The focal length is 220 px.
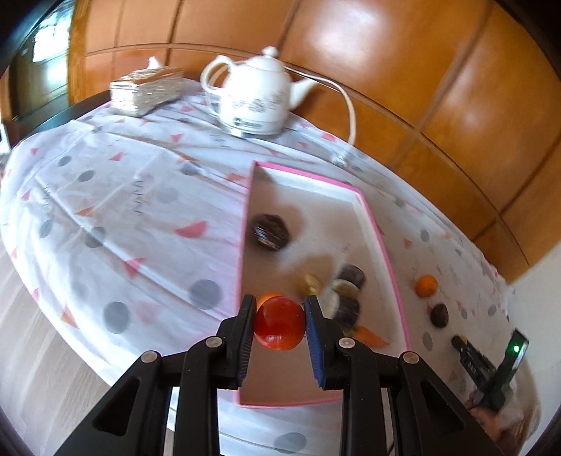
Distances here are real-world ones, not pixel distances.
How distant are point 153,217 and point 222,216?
8.6cm

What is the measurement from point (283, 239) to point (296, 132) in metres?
0.36

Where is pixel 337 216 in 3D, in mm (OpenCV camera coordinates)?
(90, -43, 319)

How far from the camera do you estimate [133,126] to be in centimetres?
32.4

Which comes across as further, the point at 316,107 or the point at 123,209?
the point at 316,107

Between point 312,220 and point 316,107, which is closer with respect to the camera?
point 312,220

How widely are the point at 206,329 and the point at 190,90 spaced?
0.62m

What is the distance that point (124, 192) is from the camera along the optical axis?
9.08 inches

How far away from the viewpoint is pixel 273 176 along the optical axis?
0.31 meters

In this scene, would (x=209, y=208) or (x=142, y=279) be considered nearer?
(x=142, y=279)

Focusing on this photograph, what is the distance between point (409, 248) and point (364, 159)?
0.799 feet

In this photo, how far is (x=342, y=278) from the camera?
222 millimetres

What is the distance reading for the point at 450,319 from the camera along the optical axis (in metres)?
0.29

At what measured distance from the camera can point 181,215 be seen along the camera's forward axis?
24.0 cm

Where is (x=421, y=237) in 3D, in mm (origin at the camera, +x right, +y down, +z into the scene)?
(310, -13, 393)

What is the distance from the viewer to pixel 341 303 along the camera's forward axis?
190 mm

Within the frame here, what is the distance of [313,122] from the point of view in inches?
18.66
